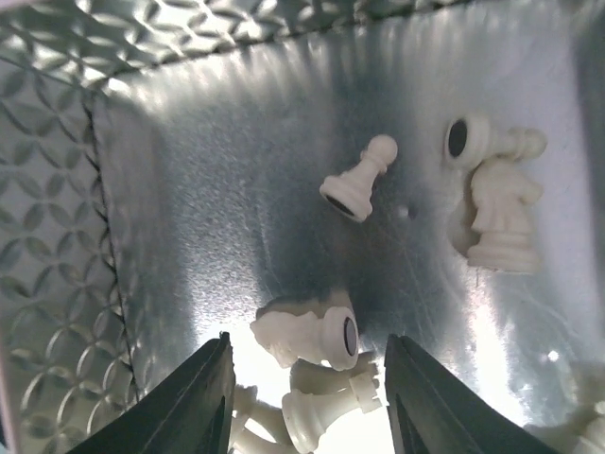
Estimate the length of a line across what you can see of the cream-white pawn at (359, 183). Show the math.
Actual size ≈ 2.5 cm
Edges: (336, 207), (396, 148)
Apparent size = √((396 - 336)² + (207 - 148)²) = 84 px
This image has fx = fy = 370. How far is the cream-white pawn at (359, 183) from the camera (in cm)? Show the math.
Depth = focal length · actual size / apparent size = 370 · 2.5 / 84 = 11.0 cm
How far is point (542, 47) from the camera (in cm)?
10.1
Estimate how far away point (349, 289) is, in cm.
11.5
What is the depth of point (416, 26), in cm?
10.5
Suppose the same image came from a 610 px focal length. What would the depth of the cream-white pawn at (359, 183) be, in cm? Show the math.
Depth = focal length · actual size / apparent size = 610 · 2.5 / 84 = 18.2 cm
